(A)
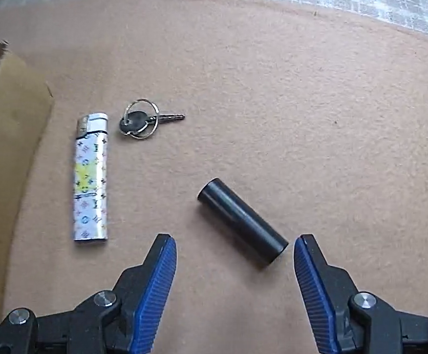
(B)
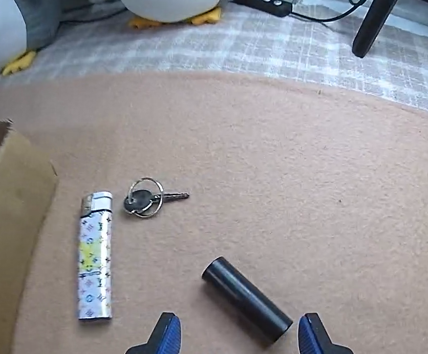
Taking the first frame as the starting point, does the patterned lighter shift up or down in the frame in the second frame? down
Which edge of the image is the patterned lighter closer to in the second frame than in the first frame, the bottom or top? bottom
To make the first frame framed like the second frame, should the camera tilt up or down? up
